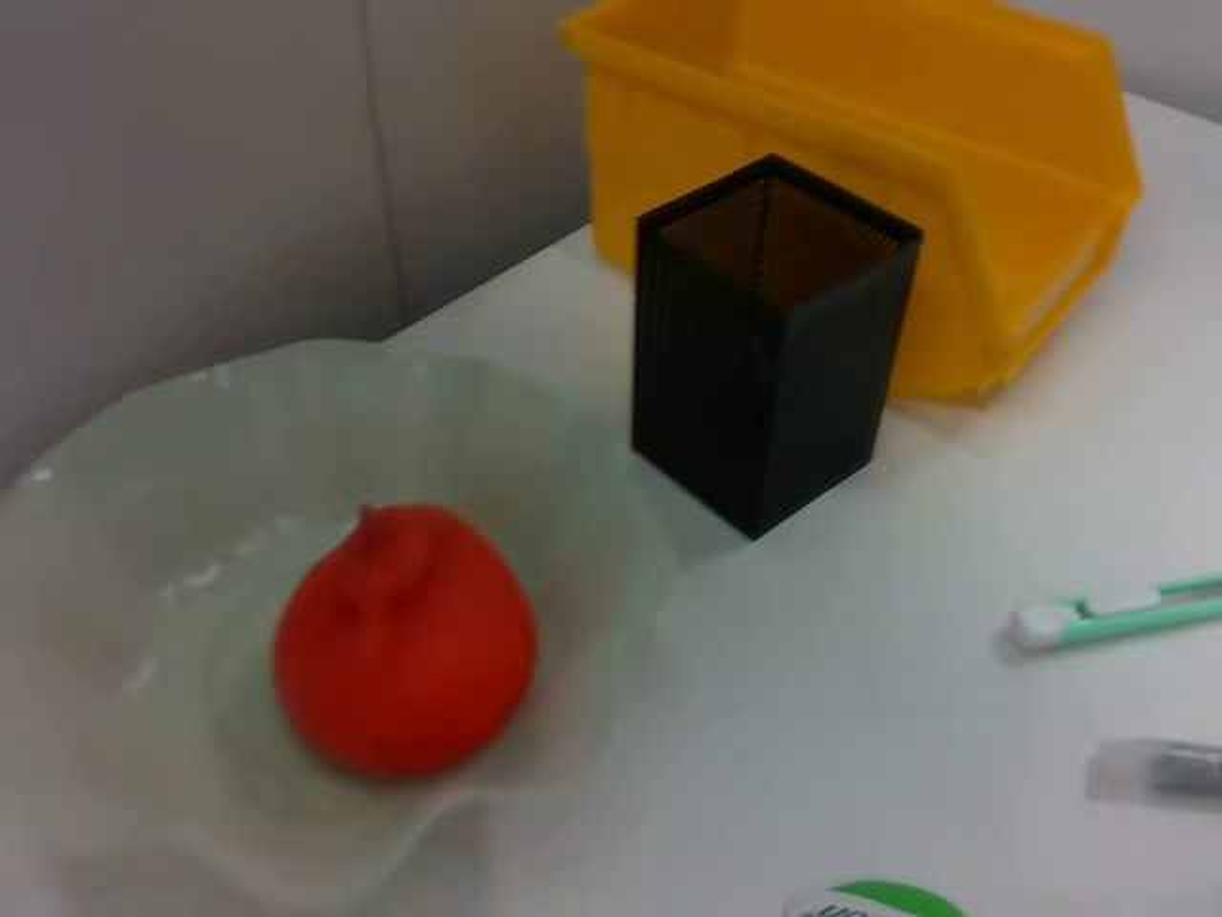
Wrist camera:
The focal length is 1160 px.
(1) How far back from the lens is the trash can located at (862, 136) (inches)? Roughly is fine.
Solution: 17 in
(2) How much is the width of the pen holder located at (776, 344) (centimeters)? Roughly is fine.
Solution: 10 cm
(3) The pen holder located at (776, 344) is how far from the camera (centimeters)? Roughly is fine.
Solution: 37 cm
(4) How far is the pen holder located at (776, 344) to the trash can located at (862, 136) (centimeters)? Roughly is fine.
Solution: 10 cm
